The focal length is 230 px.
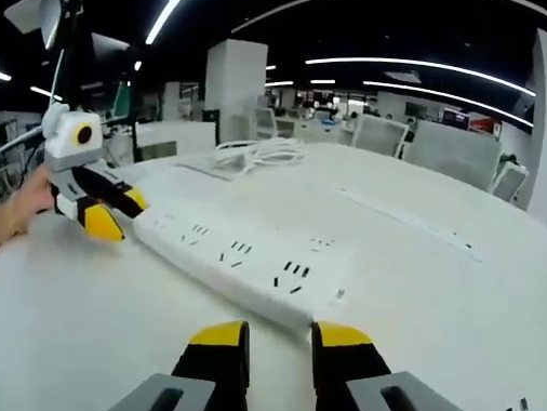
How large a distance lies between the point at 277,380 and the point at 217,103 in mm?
4815

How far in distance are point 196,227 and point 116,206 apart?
128mm

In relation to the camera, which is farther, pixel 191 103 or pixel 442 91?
pixel 191 103

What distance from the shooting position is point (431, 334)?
115 mm

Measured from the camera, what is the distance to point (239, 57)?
392.1 centimetres

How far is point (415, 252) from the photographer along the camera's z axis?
213mm

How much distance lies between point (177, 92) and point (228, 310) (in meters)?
5.748

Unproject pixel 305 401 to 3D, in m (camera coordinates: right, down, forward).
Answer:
(0.016, 0.100, 0.085)

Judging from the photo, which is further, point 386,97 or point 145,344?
point 386,97

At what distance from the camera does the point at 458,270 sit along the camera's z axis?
0.180 metres

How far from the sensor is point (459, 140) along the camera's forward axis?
685 millimetres

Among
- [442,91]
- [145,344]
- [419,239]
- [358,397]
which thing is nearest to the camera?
[358,397]

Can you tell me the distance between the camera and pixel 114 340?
0.105 m

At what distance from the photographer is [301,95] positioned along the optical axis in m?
4.882

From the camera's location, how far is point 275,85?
5.030 meters

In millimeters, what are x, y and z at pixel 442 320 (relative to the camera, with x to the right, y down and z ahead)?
(131, 87, 125)

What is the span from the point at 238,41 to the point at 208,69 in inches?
38.34

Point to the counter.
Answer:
(89, 325)
